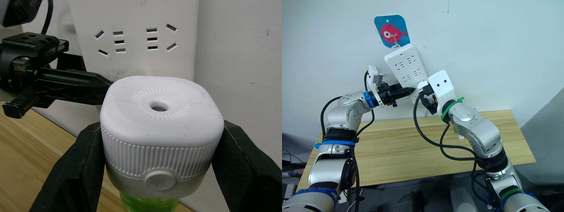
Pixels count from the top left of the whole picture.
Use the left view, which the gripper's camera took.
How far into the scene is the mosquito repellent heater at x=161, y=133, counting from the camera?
It's roughly 6.7 centimetres from the lens.
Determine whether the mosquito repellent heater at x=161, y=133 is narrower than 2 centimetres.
no
